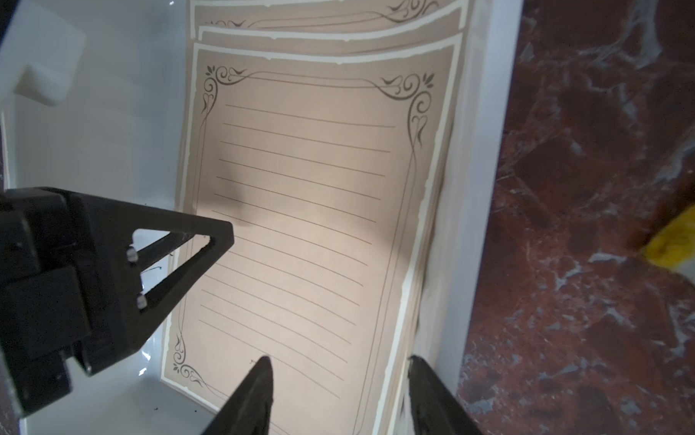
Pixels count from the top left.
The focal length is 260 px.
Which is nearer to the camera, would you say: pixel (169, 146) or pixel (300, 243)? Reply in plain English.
It's pixel (300, 243).
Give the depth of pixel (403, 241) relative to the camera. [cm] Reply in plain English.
Its depth is about 15.0 cm.
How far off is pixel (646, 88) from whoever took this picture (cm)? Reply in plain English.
Estimated at 12.7 cm.
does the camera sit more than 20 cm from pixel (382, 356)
Nope
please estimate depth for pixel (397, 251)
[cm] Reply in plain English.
About 15.1 cm from the camera.
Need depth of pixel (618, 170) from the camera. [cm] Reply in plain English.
13.2 cm or so.
